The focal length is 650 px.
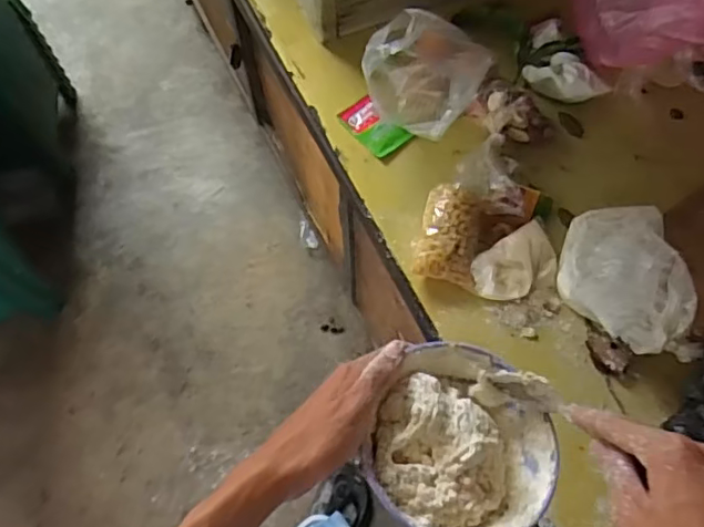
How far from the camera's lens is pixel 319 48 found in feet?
3.178

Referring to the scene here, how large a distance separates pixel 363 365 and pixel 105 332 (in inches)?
48.05

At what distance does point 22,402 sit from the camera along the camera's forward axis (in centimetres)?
148.6

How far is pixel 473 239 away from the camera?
0.794m

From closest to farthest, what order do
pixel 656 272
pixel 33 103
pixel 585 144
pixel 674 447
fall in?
pixel 674 447, pixel 656 272, pixel 585 144, pixel 33 103

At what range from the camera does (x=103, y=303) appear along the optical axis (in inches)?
61.67

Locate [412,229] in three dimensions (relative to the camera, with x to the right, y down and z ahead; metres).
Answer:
(0.079, -0.044, 0.835)

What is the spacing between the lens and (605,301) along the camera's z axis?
0.730 metres

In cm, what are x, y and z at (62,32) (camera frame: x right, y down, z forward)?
(-83.9, -67.0, 189.5)

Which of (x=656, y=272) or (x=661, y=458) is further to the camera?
(x=656, y=272)

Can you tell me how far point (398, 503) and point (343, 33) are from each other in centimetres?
71.2

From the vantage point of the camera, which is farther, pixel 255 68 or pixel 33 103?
pixel 33 103

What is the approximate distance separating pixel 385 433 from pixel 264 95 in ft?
3.576

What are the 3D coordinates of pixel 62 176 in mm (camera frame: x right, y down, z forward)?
(-730, -220, 1645)

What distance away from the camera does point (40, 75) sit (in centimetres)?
151.8

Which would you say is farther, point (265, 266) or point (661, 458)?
point (265, 266)

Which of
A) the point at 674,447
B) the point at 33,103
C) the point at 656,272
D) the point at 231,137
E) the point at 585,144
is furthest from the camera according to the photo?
the point at 231,137

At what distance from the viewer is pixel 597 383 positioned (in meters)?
0.758

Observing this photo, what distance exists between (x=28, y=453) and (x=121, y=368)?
0.873ft

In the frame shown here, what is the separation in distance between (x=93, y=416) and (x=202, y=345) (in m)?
0.287

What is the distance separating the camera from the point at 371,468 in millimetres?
450

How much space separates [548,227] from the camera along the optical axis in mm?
842

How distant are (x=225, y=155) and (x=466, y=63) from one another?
3.260 ft
